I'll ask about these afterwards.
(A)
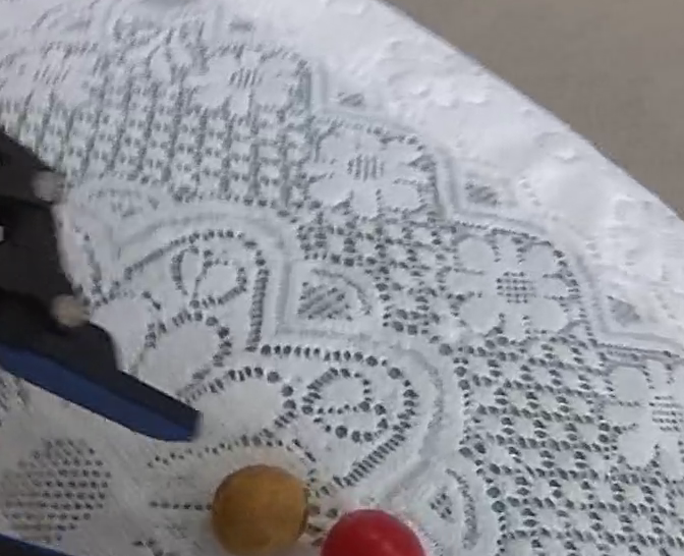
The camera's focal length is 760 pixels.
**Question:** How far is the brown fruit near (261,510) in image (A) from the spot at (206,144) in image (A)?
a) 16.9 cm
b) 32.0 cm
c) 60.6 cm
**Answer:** a

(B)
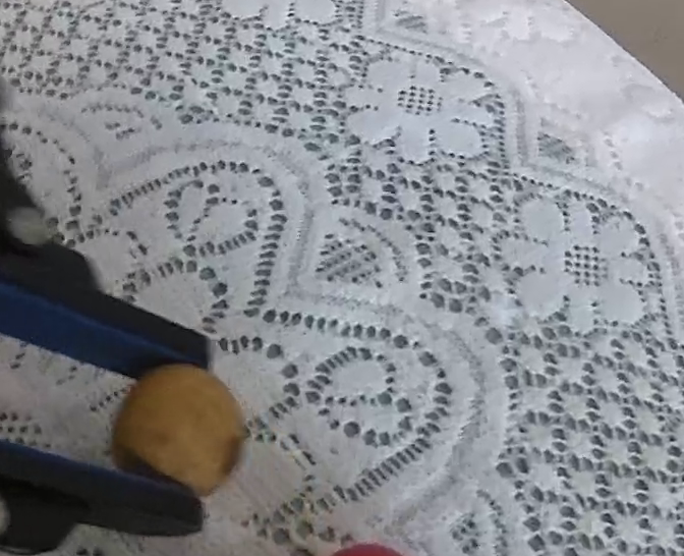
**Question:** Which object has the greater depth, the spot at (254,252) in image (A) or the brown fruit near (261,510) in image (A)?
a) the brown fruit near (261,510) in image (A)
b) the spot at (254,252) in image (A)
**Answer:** b

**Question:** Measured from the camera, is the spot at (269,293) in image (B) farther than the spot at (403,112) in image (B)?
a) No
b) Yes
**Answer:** a

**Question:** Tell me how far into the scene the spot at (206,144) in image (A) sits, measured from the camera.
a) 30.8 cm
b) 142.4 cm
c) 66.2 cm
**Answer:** a

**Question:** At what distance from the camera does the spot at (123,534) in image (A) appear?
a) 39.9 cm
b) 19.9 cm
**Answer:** b

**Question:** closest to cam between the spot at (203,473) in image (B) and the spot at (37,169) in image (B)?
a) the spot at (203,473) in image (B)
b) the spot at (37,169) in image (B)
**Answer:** a

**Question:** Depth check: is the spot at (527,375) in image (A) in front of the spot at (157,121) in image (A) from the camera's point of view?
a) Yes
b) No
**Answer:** a

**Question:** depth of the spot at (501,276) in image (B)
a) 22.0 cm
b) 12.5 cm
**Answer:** a

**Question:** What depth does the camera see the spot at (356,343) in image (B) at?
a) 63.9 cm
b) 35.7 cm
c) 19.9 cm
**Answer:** c

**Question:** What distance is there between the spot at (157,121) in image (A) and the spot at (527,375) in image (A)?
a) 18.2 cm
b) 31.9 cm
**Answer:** a

